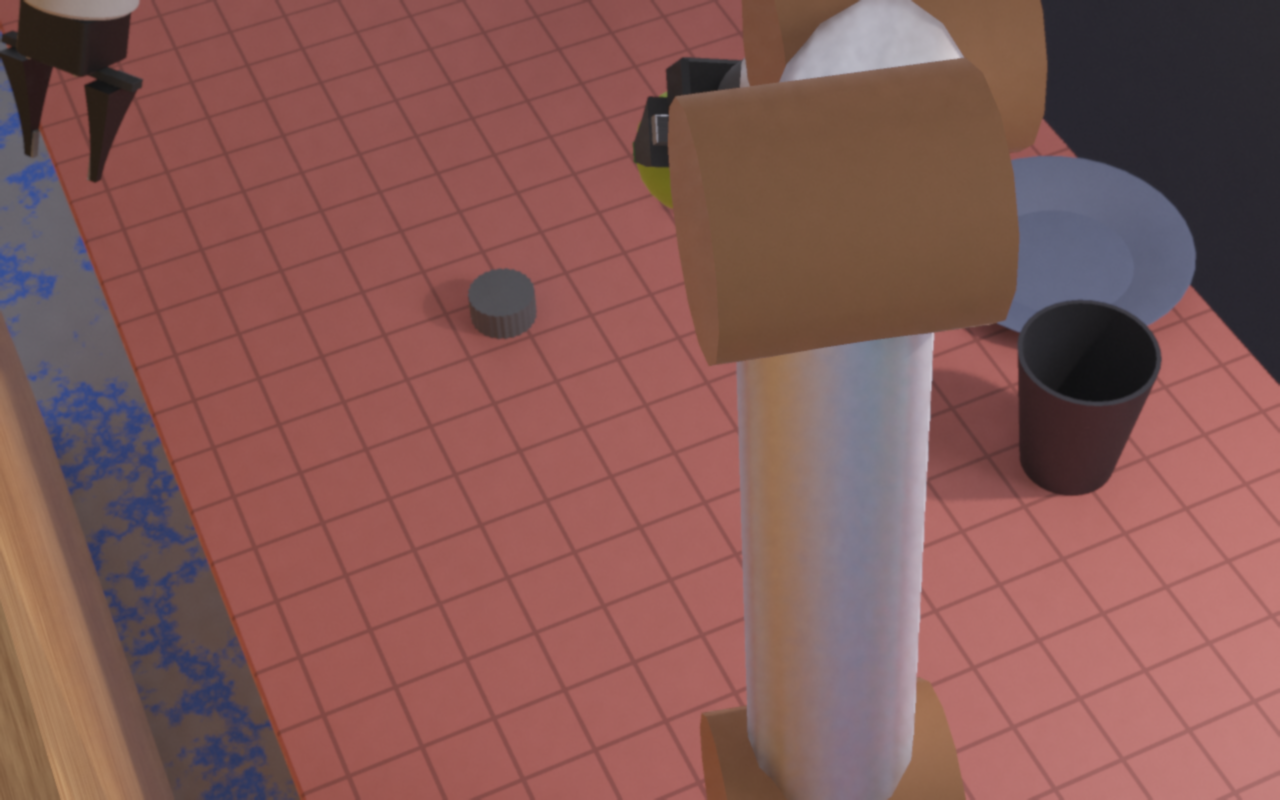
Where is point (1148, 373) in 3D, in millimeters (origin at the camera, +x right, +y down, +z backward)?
(308, -16, -1230)

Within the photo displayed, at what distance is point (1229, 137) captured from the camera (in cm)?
174.8

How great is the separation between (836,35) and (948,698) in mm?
515

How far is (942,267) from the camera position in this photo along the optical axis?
27.82 inches

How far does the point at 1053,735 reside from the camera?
3.833 feet

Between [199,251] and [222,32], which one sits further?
[222,32]

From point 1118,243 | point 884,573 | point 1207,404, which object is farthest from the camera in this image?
point 1118,243

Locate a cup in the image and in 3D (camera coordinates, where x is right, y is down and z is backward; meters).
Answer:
(1082, 369), at (0.280, -0.019, -1.282)

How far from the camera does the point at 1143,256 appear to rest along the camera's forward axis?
1.41 meters

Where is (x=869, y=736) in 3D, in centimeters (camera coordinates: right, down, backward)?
(10.0, 14.6, -88.1)

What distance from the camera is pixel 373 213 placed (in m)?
1.46

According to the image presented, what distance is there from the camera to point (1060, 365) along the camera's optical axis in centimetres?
128.0

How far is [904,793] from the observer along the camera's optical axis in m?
0.92

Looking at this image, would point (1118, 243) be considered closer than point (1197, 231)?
Yes

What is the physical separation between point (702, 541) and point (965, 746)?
0.21 metres

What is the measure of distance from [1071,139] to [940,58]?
4.110 ft

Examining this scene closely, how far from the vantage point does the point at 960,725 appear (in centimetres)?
117.4

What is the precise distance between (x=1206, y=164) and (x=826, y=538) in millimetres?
1115
